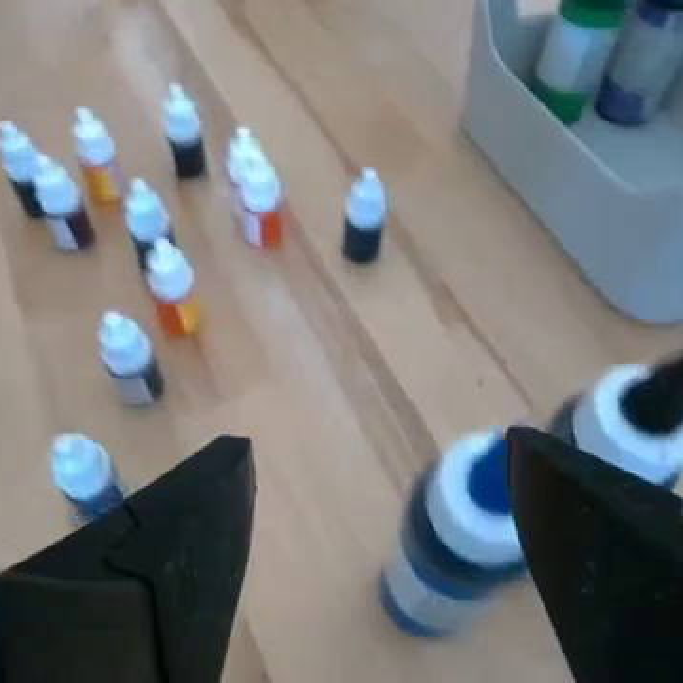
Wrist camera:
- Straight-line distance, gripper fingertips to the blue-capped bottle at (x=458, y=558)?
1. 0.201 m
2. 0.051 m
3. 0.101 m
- 2
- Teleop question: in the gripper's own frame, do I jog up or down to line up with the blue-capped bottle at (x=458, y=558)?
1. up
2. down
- 2
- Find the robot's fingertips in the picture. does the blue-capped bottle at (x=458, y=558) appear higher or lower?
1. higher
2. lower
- 2
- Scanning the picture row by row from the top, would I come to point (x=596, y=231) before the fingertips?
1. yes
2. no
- 1
